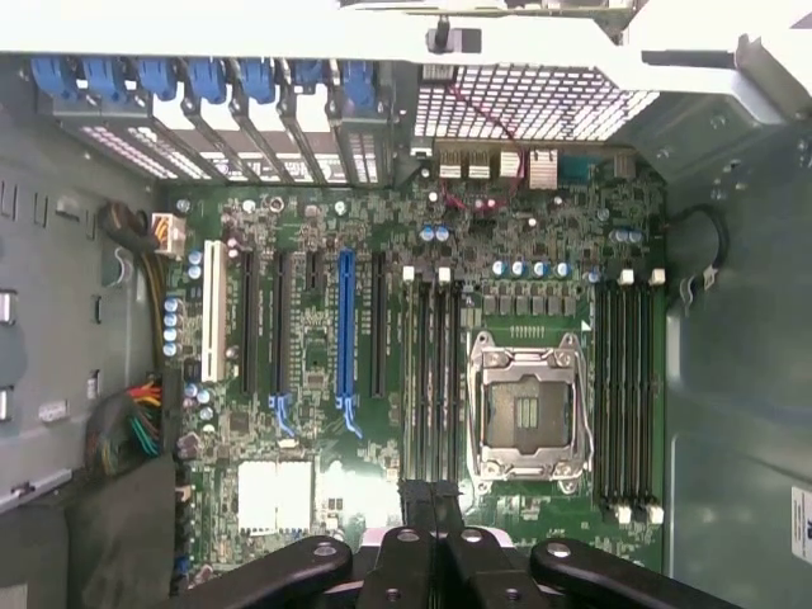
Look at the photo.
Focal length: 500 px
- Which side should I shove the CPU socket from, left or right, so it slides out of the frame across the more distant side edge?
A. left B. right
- B
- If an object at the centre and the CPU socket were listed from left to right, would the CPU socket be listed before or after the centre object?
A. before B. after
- B
